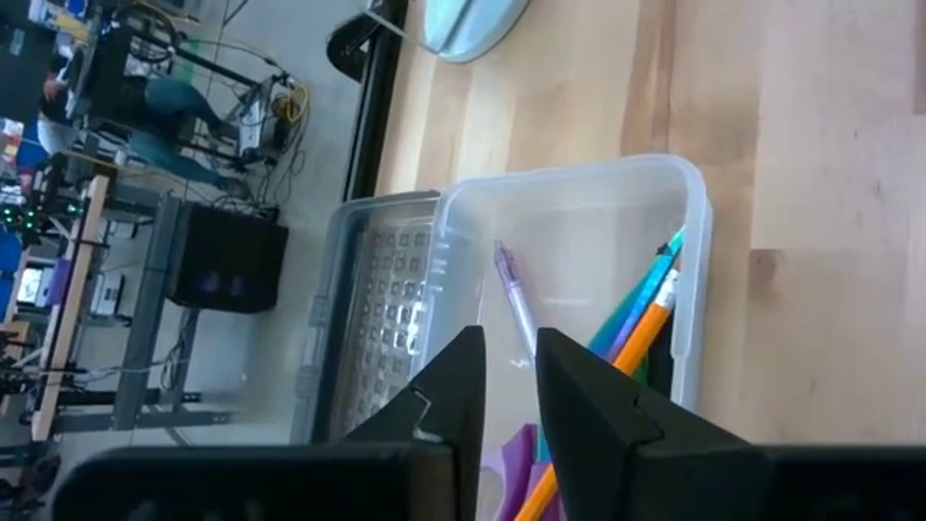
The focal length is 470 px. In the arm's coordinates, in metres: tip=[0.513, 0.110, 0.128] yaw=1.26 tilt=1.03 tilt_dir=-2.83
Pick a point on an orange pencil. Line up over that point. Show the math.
Orange pencil: at (660, 308)
Spot straight below the gripper: (692, 395)
Error right in the image ≈ 0.003 m
Error up in the image ≈ 0.028 m
Image right, in the arm's axes = (cos(yaw), sin(yaw)) = (cos(1.26), sin(1.26)) = (0.306, 0.952)
Image up, in the arm's axes = (-sin(yaw), cos(yaw)) = (-0.952, 0.306)
Move = error right * image right + error up * image up = 0.003 * (0.306, 0.952) + 0.028 * (-0.952, 0.306) = (-0.026, 0.011) m
New position = tip + move = (0.513, 0.110) + (-0.026, 0.011) = (0.487, 0.121) m
Distance to move = sqrt((-0.026)^2 + 0.011^2) = 0.028 m
Lined up before moving (within 0.02 m)? 0.028 >= 0.02, so no
